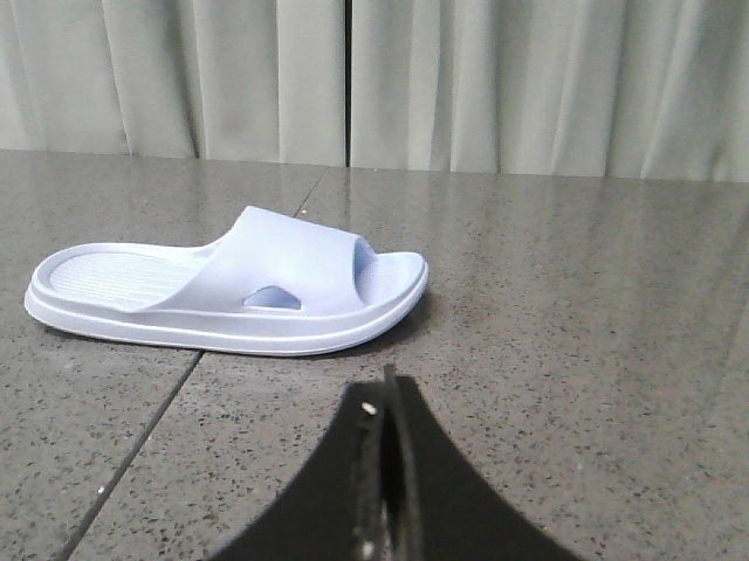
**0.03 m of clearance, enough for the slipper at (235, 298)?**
no

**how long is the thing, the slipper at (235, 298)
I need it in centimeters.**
It's 23.1 cm long.

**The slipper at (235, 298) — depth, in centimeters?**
It's about 31.1 cm away.

